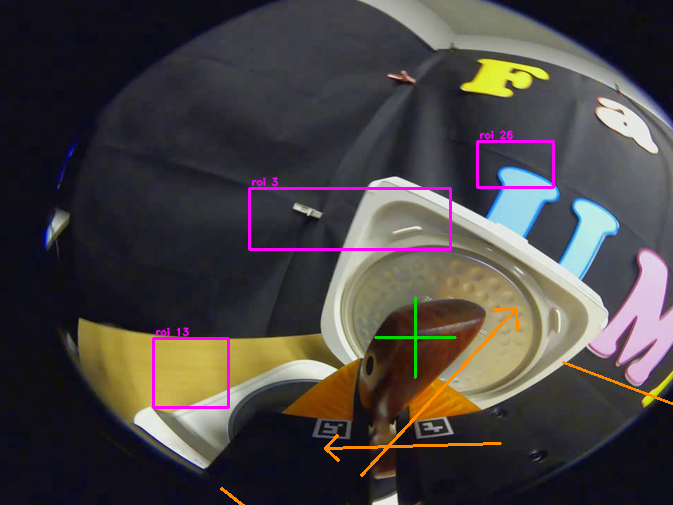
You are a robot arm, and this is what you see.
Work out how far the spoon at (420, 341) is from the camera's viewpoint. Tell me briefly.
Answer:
Close to 5.7 cm.
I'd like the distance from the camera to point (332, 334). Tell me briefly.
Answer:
Approximately 24.9 cm.
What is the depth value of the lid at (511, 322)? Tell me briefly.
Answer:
14.0 cm, roughly.
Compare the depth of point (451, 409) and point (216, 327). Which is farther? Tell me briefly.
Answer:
Point (216, 327) is the more distant one.
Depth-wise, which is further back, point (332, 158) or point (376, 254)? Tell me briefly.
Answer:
Farther: point (332, 158)
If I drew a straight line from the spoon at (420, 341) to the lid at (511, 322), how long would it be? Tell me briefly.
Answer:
15.3 cm
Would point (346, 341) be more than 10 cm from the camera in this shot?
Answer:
yes
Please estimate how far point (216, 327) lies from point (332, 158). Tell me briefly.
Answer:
Around 95.8 cm, point to point.
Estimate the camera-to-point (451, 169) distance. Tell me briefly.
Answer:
Depth: 46.1 cm.
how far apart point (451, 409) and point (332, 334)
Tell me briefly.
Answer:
Around 19.3 cm.
